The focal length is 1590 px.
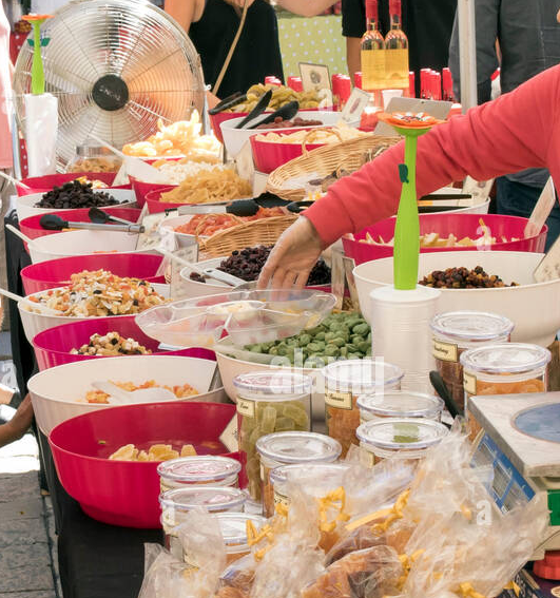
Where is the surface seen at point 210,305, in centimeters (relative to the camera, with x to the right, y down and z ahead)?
(-15, 1, 334)

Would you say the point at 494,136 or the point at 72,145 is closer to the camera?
the point at 494,136

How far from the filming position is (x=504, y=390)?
8.06ft

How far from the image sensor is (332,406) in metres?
2.53

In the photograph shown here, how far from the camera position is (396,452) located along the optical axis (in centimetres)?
224

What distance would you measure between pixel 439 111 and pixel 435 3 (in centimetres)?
266

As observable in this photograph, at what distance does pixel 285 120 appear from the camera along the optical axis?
17.1 feet

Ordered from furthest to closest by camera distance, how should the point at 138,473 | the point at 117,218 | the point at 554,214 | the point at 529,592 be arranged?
the point at 554,214
the point at 117,218
the point at 138,473
the point at 529,592

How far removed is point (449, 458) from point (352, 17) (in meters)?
5.03

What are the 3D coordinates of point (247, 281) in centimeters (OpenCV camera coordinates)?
(-7, -4, 353)

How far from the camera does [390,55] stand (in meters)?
5.20

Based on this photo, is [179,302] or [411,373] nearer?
[411,373]

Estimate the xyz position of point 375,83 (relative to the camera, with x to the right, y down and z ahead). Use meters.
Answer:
(0.31, -0.69, 5.20)

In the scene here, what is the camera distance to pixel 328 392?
2.53 meters

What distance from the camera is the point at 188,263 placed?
3659 mm

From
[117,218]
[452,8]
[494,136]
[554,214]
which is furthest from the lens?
[452,8]

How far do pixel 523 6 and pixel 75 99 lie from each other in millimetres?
1637

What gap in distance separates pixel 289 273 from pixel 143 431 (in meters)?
0.60

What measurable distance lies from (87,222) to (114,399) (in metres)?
1.51

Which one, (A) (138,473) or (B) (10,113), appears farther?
(B) (10,113)

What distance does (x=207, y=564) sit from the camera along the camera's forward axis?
2.06 meters

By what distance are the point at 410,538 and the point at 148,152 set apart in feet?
10.8

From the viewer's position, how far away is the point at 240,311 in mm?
3042
